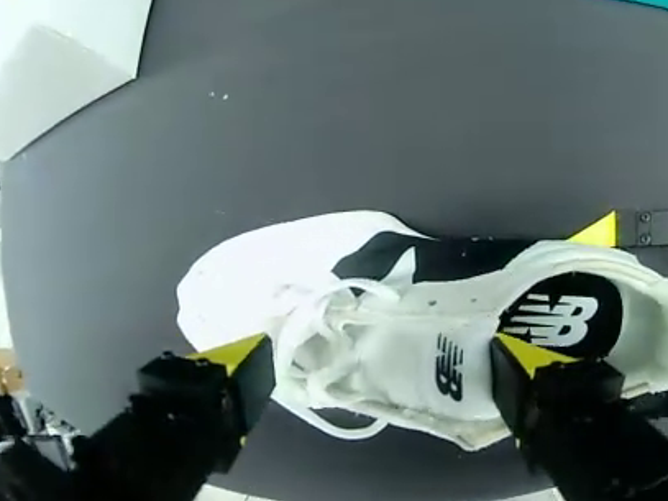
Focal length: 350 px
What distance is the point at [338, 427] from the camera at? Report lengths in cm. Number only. 22.9
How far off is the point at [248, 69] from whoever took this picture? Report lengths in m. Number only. 0.242
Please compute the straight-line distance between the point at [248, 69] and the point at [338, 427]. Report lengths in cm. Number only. 27.9
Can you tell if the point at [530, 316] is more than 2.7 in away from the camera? yes
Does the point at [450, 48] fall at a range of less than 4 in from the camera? no
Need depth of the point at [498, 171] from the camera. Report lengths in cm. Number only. 20.0
